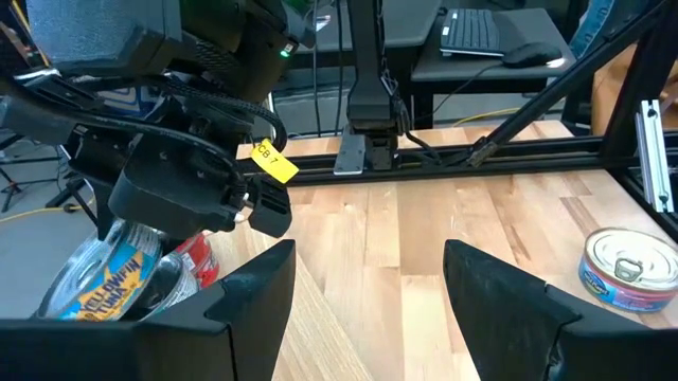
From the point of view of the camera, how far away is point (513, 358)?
72 millimetres

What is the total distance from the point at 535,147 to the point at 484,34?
45.1 centimetres

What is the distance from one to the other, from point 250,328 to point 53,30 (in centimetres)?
15.1

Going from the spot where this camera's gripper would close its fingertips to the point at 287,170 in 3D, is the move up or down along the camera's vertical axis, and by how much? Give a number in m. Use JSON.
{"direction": "up", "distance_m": 0.033}

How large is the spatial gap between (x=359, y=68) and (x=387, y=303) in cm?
31.5

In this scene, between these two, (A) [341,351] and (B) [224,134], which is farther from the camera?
(A) [341,351]

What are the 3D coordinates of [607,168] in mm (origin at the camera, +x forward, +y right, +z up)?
(530, 414, 40)

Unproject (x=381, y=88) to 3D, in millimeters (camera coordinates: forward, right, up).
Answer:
(490, 57, 152)

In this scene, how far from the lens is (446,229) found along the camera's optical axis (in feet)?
1.562

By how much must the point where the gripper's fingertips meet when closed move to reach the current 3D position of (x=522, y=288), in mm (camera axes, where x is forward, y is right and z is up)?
(-39, 27, -1)

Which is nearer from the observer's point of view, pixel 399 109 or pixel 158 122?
pixel 158 122

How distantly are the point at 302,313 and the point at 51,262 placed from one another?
7.285ft

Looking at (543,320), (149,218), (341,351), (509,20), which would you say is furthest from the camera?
(509,20)

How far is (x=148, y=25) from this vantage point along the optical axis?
128 millimetres

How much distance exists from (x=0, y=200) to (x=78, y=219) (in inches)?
36.79

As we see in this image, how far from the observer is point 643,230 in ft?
1.399

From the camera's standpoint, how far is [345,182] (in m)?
0.596

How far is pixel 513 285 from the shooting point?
7.2cm

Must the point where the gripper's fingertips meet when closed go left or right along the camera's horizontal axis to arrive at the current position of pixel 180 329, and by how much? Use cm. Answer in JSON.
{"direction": "left", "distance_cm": 2.9}

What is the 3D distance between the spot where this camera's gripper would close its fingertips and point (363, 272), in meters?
0.336

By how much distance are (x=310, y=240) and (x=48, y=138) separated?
34.1cm

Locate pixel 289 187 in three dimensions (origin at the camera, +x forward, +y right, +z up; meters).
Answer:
(0.611, -0.093, 0.012)

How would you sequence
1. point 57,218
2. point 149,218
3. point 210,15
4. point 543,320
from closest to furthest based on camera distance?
point 543,320 → point 210,15 → point 149,218 → point 57,218

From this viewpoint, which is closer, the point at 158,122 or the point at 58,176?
the point at 158,122

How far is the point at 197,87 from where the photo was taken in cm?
19.6

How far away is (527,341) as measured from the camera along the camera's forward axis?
0.067 metres

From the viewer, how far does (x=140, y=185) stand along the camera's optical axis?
0.170 m
